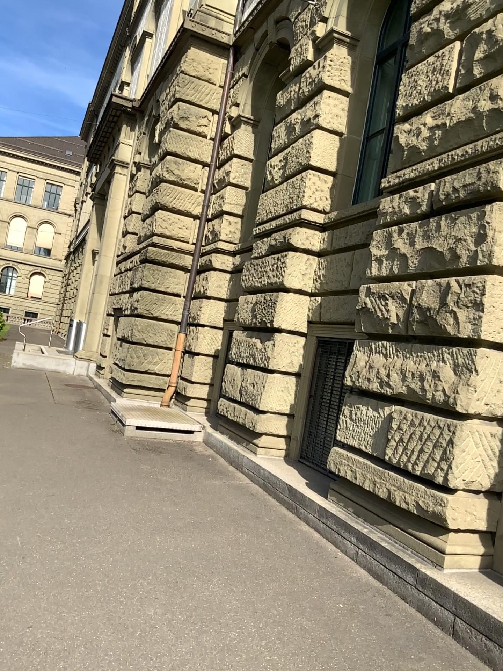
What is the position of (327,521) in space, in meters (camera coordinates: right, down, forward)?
(0.67, 1.67, 4.83)

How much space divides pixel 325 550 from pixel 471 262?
2513 mm

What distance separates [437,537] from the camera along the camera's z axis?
389cm

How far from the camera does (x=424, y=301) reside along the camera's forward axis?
4305 mm

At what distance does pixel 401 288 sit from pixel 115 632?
10.5ft

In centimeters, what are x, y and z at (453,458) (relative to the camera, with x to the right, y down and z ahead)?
(139, 90, 383)

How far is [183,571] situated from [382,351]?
2.33 m

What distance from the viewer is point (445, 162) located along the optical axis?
4.48 m

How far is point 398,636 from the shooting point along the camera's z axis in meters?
3.25

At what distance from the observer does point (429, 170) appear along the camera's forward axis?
4.66 m

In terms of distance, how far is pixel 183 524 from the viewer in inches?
179

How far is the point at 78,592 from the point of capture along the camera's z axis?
3189 mm

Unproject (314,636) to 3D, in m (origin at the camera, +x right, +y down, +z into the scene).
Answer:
(0.36, 1.72, 3.12)

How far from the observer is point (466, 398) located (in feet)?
12.5

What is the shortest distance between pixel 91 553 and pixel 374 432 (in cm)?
236

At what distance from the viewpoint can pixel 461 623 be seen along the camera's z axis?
10.9ft
